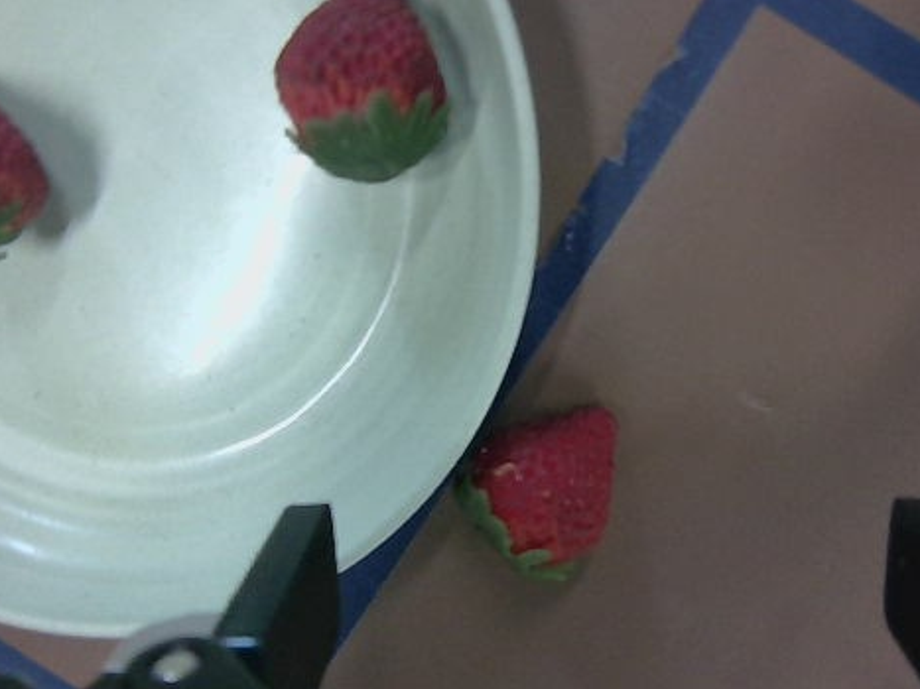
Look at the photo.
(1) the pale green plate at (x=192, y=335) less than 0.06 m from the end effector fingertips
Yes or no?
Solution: No.
